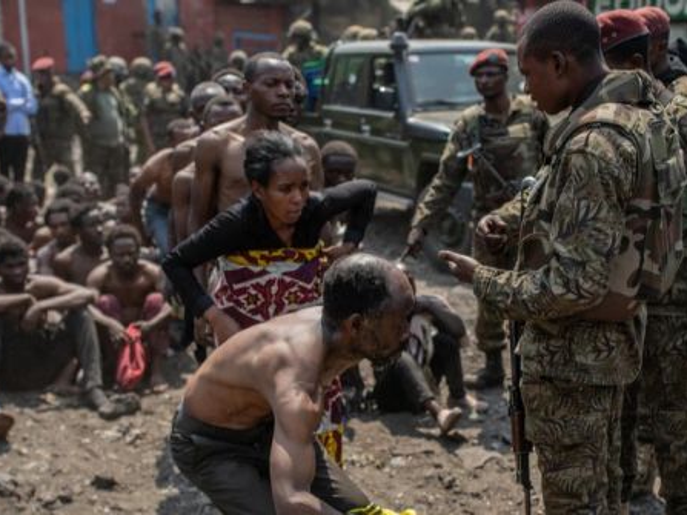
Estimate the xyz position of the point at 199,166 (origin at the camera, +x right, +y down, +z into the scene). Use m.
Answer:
(-0.60, -0.38, 4.02)

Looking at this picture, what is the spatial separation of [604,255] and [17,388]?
4.36m

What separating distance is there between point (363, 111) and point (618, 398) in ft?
22.5

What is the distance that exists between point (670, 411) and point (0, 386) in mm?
4050

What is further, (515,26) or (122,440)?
(515,26)

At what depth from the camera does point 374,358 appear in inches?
95.6

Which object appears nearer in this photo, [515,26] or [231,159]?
[231,159]

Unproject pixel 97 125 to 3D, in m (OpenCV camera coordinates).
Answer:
(-2.87, -1.54, 11.34)

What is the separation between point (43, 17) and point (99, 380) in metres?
14.2

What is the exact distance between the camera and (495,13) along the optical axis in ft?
59.4

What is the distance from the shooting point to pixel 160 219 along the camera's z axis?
250 inches

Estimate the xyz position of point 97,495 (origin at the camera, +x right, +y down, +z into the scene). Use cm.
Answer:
(-114, 111, 452)

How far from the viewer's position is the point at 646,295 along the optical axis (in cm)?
259

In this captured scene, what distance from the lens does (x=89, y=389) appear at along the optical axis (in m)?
5.62

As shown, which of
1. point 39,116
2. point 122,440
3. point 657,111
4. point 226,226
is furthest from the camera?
point 39,116

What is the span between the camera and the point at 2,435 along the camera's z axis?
16.7 feet

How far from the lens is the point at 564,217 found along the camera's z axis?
2.44 meters

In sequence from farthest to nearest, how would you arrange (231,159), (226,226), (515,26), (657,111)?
(515,26) → (231,159) → (226,226) → (657,111)

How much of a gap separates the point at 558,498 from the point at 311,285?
3.91 feet

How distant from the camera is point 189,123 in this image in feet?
25.3

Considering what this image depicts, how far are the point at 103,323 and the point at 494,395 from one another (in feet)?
7.82

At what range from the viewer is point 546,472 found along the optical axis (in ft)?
8.95

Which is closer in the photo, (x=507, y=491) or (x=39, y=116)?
(x=507, y=491)
